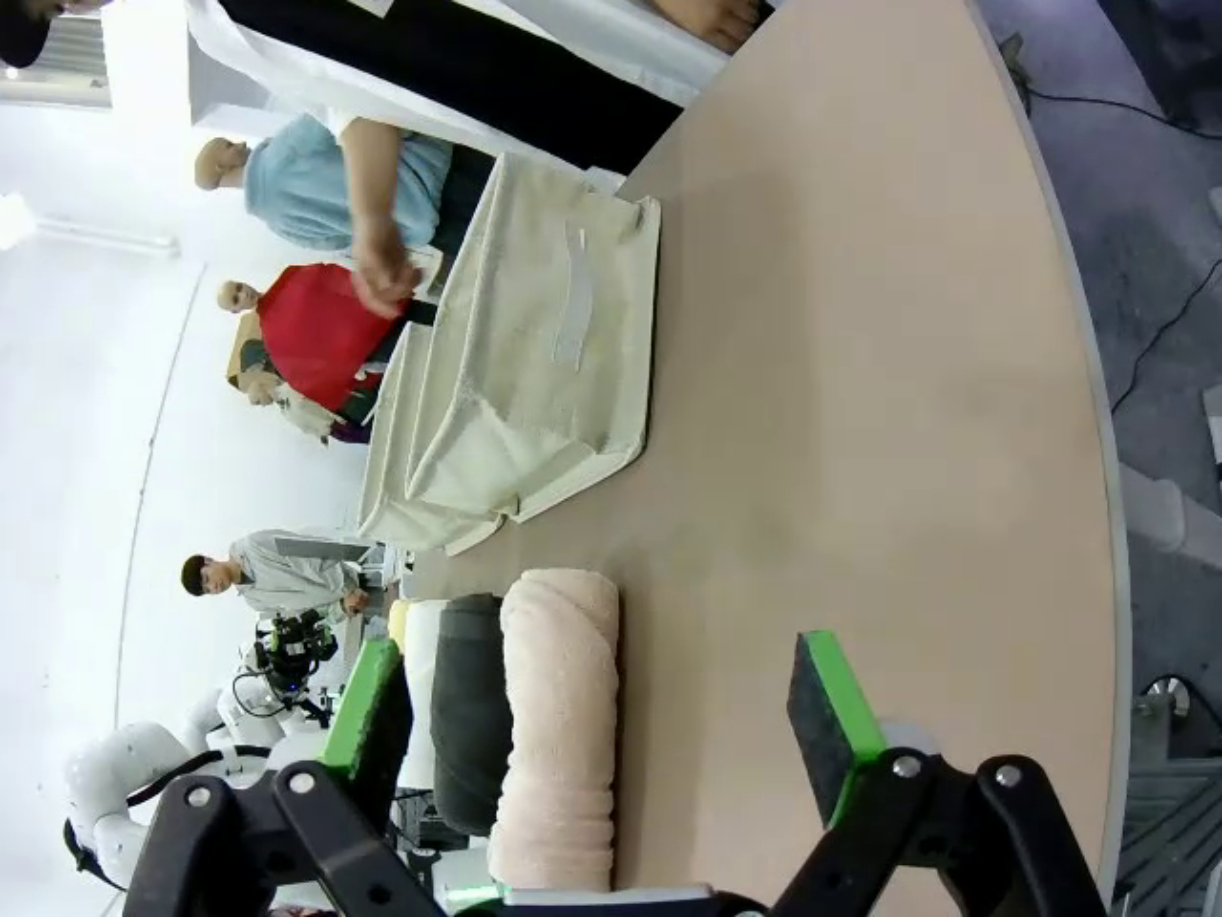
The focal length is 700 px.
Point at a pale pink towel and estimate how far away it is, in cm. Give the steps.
Pixel: (556, 726)
Edge pixels: (512, 726), (615, 732)
Apparent size = √((615 - 512)² + (732 - 726)²) = 103 px
Real size ≈ 6.4 cm
Depth = focal length · real size / apparent size = 700 · 6.4 / 103 = 43.5 cm
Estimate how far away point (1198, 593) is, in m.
0.72
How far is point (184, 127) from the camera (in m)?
3.08
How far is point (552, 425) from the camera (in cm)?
45.0
